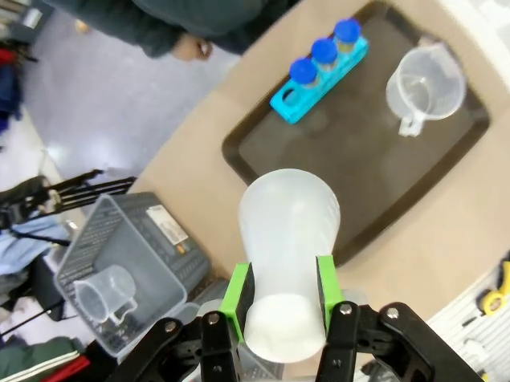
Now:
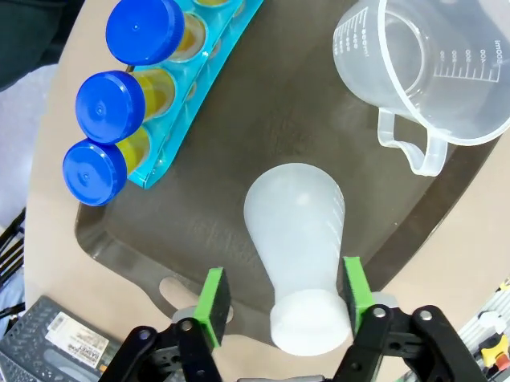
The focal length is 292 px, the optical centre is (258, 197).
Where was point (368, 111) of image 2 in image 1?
[398, 121]
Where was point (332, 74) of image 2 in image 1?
[383, 100]
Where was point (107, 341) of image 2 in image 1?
[186, 236]
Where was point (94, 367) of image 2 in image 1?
[174, 244]
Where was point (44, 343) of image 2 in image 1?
[144, 213]
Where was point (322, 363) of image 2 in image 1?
hidden
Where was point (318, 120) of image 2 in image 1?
[373, 120]
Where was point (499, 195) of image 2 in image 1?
[474, 197]
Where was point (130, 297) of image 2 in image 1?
[227, 202]
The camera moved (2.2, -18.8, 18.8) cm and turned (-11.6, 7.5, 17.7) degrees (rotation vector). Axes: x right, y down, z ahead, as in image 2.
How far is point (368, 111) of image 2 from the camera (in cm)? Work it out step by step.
Same point in image 1: (398, 121)
Lens distortion: too large to triangulate
Depth ≈ 21.6 cm
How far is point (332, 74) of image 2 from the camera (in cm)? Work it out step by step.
Same point in image 1: (383, 100)
Lens distortion: too large to triangulate
Depth ≈ 20.5 cm
